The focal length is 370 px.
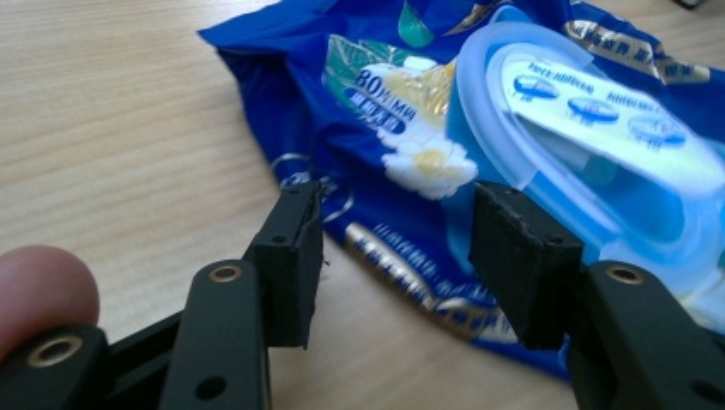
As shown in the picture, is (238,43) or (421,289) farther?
(238,43)

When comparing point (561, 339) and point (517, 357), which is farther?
point (517, 357)

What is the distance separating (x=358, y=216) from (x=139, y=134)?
0.270 feet

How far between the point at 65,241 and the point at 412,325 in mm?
99

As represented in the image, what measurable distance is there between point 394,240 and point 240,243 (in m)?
0.05

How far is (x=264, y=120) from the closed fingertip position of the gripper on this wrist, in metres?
0.05

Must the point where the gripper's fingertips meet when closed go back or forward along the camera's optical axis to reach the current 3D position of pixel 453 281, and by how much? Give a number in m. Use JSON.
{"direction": "back", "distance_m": 0.018}

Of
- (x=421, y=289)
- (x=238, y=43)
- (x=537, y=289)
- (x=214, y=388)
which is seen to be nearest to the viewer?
(x=214, y=388)

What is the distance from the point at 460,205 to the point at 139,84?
0.401 ft

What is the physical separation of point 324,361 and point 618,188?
3.42 inches

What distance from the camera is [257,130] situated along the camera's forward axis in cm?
11.4

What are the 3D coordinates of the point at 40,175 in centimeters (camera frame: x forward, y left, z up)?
(11.2, 9.8, 0.9)

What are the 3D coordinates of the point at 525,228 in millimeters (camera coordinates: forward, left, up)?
(74, -33, -5)

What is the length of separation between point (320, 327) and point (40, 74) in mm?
133

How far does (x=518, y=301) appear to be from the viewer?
75 millimetres

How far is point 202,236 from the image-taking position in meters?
0.11

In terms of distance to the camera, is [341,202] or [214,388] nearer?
[214,388]

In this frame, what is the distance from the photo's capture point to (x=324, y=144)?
100 millimetres

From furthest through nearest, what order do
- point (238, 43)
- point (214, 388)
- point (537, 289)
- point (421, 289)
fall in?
point (238, 43), point (421, 289), point (537, 289), point (214, 388)

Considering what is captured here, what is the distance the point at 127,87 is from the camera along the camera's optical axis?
13.3cm

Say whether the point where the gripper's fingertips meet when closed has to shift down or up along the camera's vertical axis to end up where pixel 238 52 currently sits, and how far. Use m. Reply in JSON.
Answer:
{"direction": "up", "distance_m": 0.054}

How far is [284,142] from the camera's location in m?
0.11

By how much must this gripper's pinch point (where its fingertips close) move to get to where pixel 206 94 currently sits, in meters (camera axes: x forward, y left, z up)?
(0.025, 0.068, 0.047)

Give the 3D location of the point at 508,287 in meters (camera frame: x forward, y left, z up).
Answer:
(0.079, -0.032, -0.018)

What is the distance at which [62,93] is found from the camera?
0.13m

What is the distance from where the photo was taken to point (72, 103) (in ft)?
0.41

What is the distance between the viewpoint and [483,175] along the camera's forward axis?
9.4 centimetres
